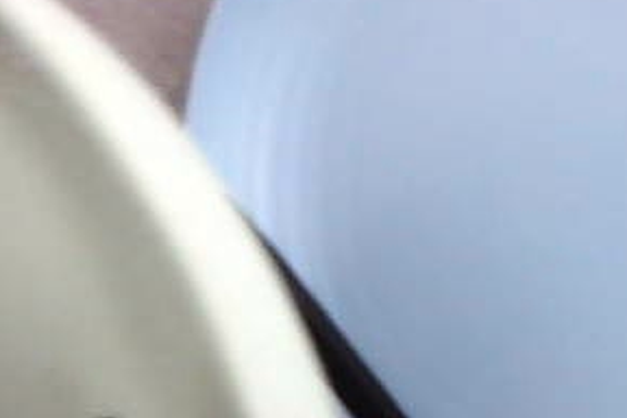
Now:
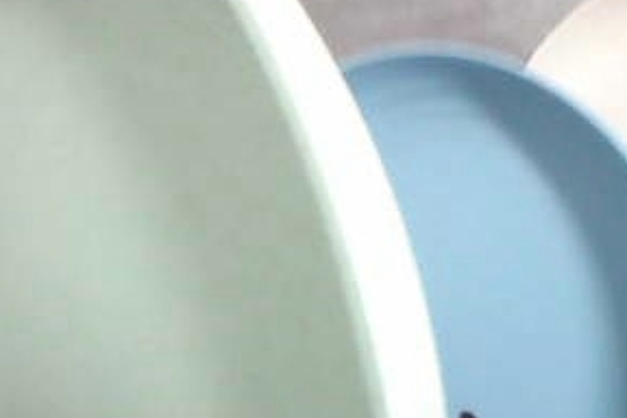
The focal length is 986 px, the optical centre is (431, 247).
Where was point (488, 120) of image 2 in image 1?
out of view
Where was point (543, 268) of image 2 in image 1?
out of view
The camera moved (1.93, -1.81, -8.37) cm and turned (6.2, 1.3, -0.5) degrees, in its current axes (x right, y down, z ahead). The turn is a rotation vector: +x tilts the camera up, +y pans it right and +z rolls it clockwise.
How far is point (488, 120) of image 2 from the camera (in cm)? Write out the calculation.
In image 1: out of view, so can't triangulate
Depth ≈ 32.0 cm
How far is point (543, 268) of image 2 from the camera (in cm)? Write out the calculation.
In image 1: out of view, so can't triangulate
Depth ≈ 31.7 cm
